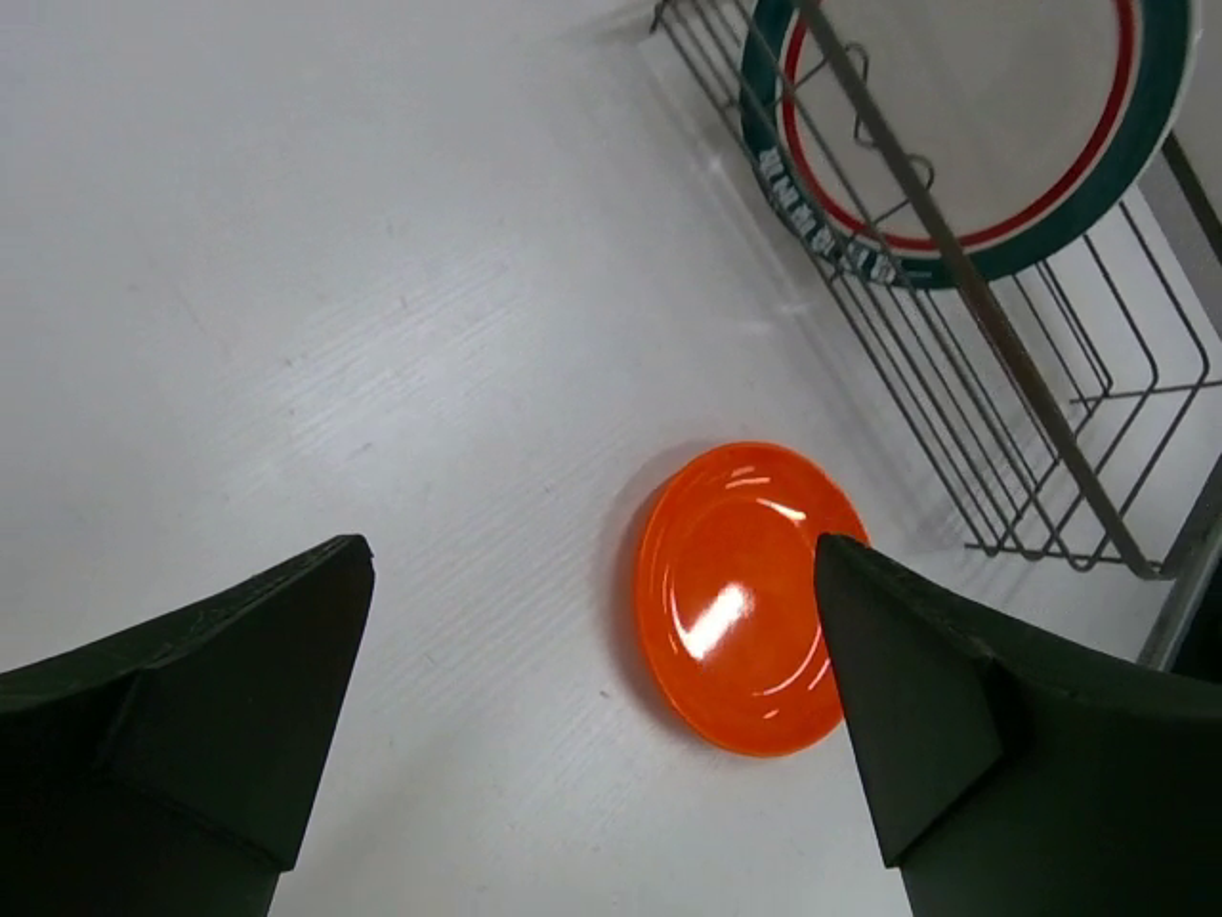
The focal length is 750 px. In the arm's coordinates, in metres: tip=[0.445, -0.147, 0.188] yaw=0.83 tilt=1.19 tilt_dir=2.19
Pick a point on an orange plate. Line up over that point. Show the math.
Orange plate: at (722, 587)
Going straight down, the gripper lands at: (405, 605)
Gap right in the image ≈ 0.151 m
Gap up in the image ≈ 0.011 m
Image right, in the arm's axes = (cos(yaw), sin(yaw)) = (cos(0.83), sin(0.83)) = (0.675, 0.738)
Image up, in the arm's axes = (-sin(yaw), cos(yaw)) = (-0.738, 0.675)
Move = gap right × image right + gap up × image up = 0.151 × (0.675, 0.738) + 0.011 × (-0.738, 0.675) = (0.094, 0.119) m
Target = tip + move = (0.445, -0.147) + (0.094, 0.119) = (0.539, -0.028) m
Length of the move = √(0.094² + 0.119²) = 0.152 m
Lined up before moving (within 0.02 m)? 0.152 ≥ 0.02, so no
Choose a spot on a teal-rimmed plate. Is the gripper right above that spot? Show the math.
Teal-rimmed plate: at (1028, 109)
Going straight down, the gripper lands at: (405, 605)
Gap right in the image ≈ 0.244 m
Gap up in the image ≈ 0.223 m
Image right, in the arm's axes = (cos(yaw), sin(yaw)) = (cos(0.83), sin(0.83)) = (0.675, 0.738)
Image up, in the arm's axes = (-sin(yaw), cos(yaw)) = (-0.738, 0.675)
Move = gap right × image right + gap up × image up = 0.244 × (0.675, 0.738) + 0.223 × (-0.738, 0.675) = (0.000, 0.331) m
Target = tip + move = (0.445, -0.147) + (0.000, 0.331) = (0.445, 0.184) m
Length of the move = √(0.000² + 0.331²) = 0.331 m
Lined up (within 0.02 m)? 0.331 ≥ 0.02, so no
